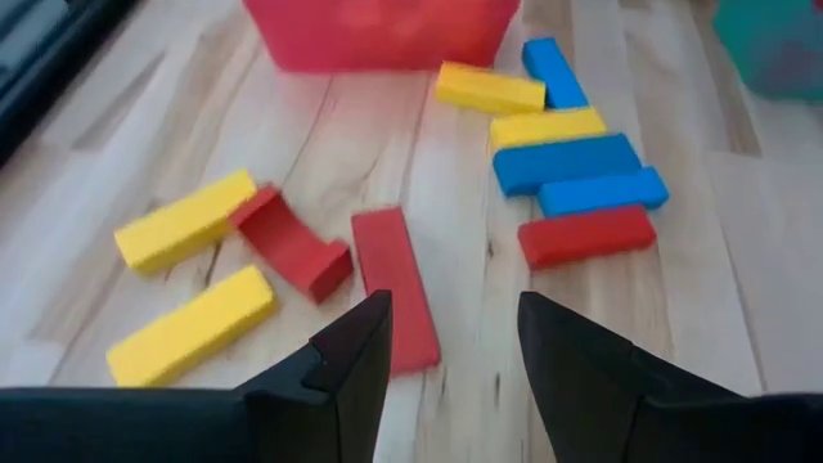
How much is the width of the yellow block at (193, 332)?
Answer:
26 mm
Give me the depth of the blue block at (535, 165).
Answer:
259 mm
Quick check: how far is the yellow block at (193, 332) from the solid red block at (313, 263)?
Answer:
65 mm
